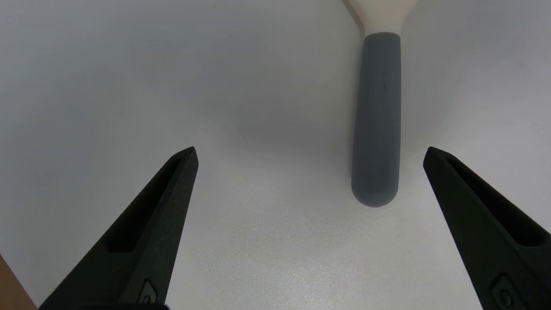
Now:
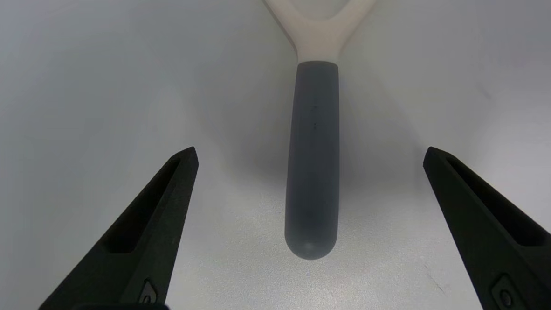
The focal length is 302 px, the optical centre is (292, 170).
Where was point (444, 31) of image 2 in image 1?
[485, 12]
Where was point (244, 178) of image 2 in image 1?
[308, 140]
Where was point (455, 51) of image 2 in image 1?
[493, 29]
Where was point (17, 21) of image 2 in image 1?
out of view
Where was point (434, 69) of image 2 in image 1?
[476, 45]
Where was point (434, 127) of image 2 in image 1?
[475, 94]
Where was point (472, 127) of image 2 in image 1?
[508, 94]
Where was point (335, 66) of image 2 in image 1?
[398, 37]
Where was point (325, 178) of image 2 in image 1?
[390, 133]
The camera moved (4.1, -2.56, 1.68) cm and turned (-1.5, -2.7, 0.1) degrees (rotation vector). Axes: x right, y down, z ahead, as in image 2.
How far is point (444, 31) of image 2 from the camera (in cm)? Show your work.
Same point in image 1: (485, 12)
Lens distortion: small
Corrected for the turn = (485, 12) rotated by (1.5, 2.7, -0.1) degrees = (508, -4)
Shift in x = 508 - 444 = 64 px
Pixels from centre = 508 - 292 = 216 px
Depth = (focal length * move right - pixels from centre * move ahead) / shift = (302 * 4.1 - 216 * 1.68) / 64 = (1238.2 - 362.88) / 64 = 875.32 / 64 = 13.7 cm
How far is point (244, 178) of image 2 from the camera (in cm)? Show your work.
Same point in image 1: (308, 140)
Lens distortion: small
Corrected for the turn = (308, 140) rotated by (1.5, 2.7, -0.1) degrees = (322, 132)
Shift in x = 322 - 244 = 78 px
Pixels from centre = 322 - 292 = 30 px
Depth = (focal length * move right - pixels from centre * move ahead) / shift = (302 * 4.1 - 30 * 1.68) / 78 = (1238.2 - 50.4) / 78 = 1187.8 / 78 = 15.2 cm
